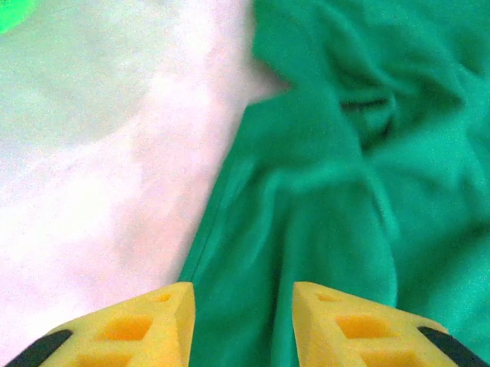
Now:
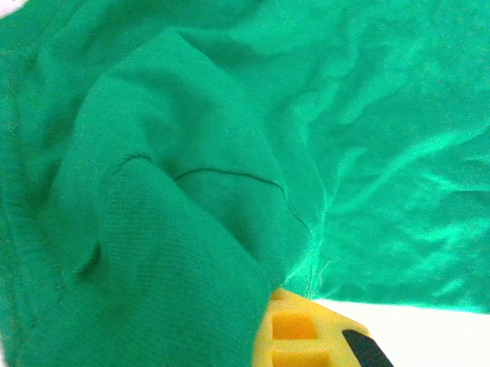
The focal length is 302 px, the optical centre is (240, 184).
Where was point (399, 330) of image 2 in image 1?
out of view
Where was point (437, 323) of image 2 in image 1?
out of view
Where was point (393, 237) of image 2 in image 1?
out of view
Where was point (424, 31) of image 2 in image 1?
out of view
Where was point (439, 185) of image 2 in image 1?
out of view
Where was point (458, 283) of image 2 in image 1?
out of view
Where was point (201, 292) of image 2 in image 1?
moved
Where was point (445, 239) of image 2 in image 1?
out of view
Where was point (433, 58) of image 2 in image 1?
out of view
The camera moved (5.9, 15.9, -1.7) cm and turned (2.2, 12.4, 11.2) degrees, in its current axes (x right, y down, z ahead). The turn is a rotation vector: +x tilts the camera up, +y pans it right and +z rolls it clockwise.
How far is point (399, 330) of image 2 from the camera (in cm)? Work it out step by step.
Match in image 1: out of view, so can't triangulate
Estimated depth ≈ 26.6 cm
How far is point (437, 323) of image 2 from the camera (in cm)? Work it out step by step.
Match in image 1: out of view, so can't triangulate
Estimated depth ≈ 29.1 cm
